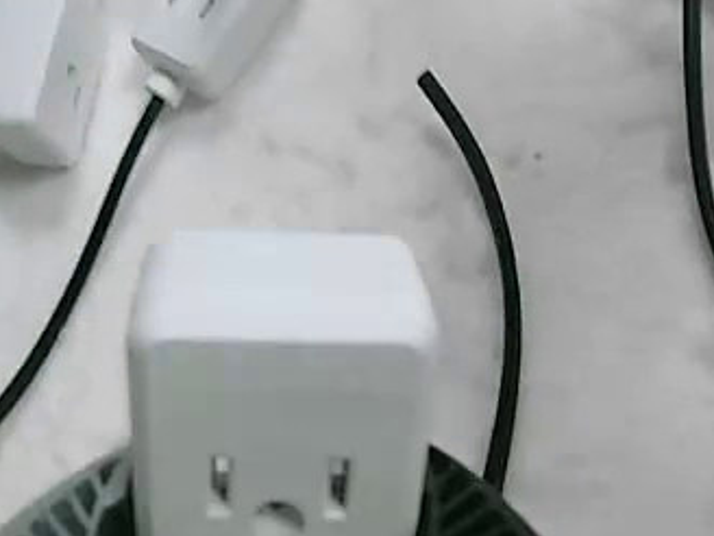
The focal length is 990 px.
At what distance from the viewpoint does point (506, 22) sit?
0.778ft

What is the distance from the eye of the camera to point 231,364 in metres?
0.097

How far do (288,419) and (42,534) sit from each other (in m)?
0.029

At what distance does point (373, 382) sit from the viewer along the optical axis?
10.0cm

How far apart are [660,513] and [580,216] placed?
6.3 cm

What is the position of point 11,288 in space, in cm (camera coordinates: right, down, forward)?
(-9.0, 0.5, 25.0)

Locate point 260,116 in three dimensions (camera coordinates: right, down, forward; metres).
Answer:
(-0.024, -0.038, 0.245)

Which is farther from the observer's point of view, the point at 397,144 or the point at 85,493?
the point at 397,144

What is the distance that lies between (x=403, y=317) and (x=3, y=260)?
180 mm

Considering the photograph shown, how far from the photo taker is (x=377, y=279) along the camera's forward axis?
106 mm

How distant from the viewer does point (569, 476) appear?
21.2 centimetres

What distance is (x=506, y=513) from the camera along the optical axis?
0.113 metres

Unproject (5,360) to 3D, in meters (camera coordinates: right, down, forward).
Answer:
(-0.090, 0.024, 0.247)

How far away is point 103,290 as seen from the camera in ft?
0.801

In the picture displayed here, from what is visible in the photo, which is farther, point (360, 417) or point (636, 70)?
point (636, 70)

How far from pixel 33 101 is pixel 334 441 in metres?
0.172

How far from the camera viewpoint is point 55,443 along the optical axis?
0.781 feet

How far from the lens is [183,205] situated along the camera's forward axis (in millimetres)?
244

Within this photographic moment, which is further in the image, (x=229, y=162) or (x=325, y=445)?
(x=229, y=162)

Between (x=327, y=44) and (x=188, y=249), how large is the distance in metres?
0.146

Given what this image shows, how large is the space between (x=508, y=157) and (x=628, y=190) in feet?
0.085
